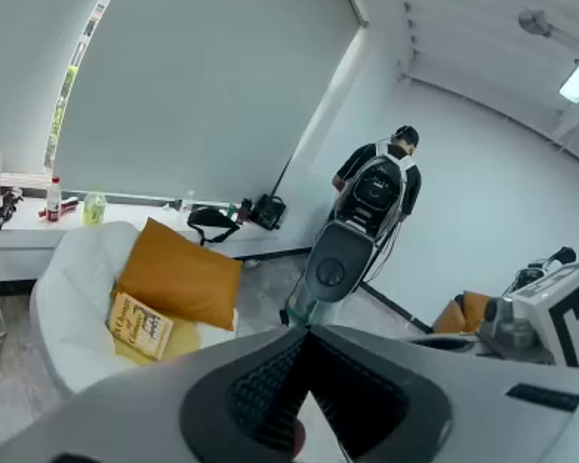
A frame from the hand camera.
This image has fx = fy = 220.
Judging from the image, how far is the orange cushion at (x=181, y=274) from the point at (x=135, y=201)?
About 70 cm.
Give me the depth of the point at (x=412, y=258).
About 230 cm.
Say the depth of the orange cushion at (x=181, y=274).
About 91 cm.
how far away is the point at (x=480, y=280) from the camera in this shot
About 192 cm.
At what distance from the camera does the point at (x=367, y=111) appear?
About 208 cm.
Guess how far the point at (x=135, y=201) is from the lens.
About 124 cm.
